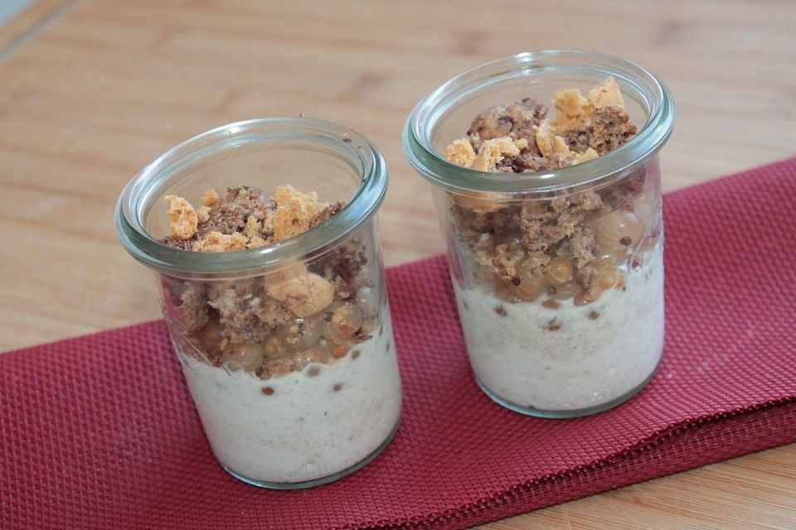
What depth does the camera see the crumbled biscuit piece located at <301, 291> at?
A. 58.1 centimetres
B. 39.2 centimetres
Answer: B.
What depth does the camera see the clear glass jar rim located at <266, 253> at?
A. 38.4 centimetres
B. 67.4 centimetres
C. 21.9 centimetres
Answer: A.
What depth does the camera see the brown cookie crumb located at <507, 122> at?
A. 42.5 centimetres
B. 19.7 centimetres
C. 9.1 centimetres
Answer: A.
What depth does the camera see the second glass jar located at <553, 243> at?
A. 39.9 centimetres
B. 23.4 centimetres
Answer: A.
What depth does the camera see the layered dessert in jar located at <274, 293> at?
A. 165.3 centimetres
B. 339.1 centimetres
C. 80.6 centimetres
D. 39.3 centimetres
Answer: D.
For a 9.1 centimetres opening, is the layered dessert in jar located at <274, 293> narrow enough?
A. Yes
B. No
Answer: A.
